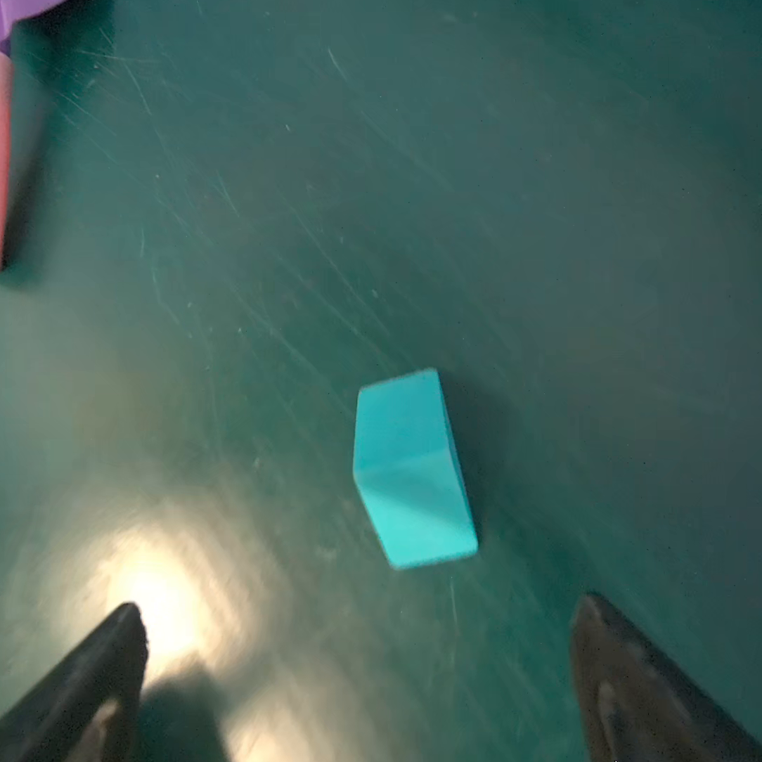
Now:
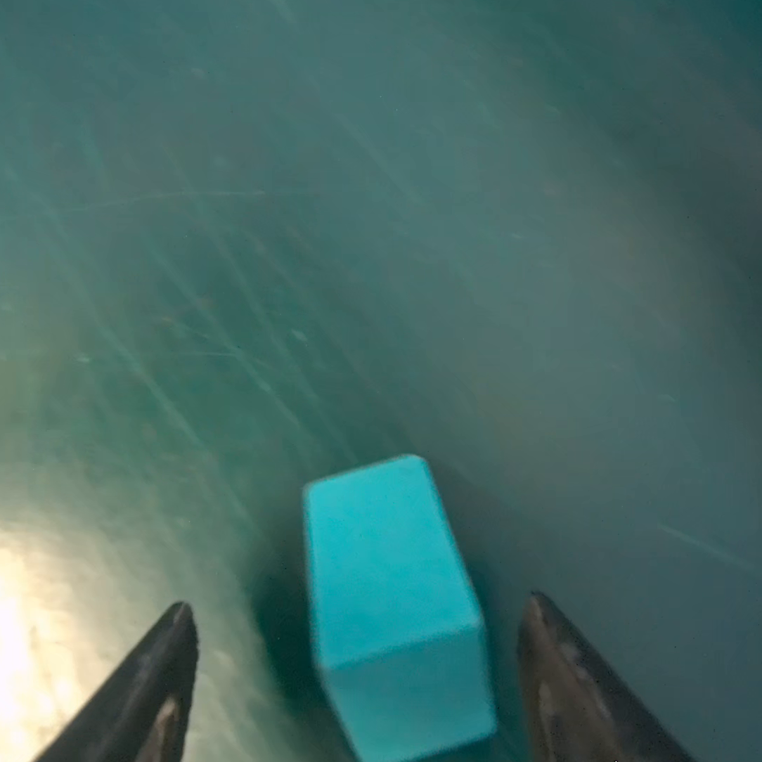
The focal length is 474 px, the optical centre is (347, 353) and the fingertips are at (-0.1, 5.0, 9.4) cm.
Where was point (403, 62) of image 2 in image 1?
[431, 85]
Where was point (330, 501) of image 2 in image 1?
[372, 397]
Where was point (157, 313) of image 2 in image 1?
[281, 294]
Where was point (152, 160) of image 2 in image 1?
[265, 193]
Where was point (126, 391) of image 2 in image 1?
[267, 346]
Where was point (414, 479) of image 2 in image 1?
[429, 381]
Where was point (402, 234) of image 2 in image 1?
[441, 210]
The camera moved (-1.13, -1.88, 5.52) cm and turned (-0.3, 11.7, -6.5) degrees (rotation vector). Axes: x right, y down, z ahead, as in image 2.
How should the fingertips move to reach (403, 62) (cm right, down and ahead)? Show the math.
In image 1: (431, 85)
Lens distortion: small, but non-square pixels can throw off triangulation
Depth ≈ 14.0 cm
Right of the camera ≈ 1.6 cm
Down from the camera ≈ -8.0 cm
Offset = (right, down, depth) − fingertips = (1.6, -8.0, 14.0) − (-0.1, 5.0, 9.4) = (1.7, -13.0, 4.6) cm
Between the fingers? no
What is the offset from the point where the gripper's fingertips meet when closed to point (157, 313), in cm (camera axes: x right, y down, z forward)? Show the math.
In image 1: (281, 294)
Lens distortion: small
Without the rotation = (281, 294) rotated by (0.3, -11.7, 6.5) degrees = (186, 275)
Parallax in y = 275 − 313 = -38 px
Pixels from centre = 275 − 353 = -78 px
Depth = (focal length × move down − pixels from centre × move ahead) / parallax = (474 × (-1.88) − (-78) × 5.52) / (-38) = (-891.12 − (-430.56)) / (-38) = -460.56 / (-38) = 12.1 cm
Right of the camera = (x − centre x) × depth / focal length = (157 − 347) × 12.1 / 474 = -4.9 cm
Down from the camera = (y − centre y) × depth / focal length = (313 − 353) × 12.1 / 474 = -1.0 cm
Offset = (right, down, depth) − fingertips = (-4.9, -1.0, 12.1) − (-0.1, 5.0, 9.4) = (-4.8, -6.0, 2.7) cm
Between the fingers? no
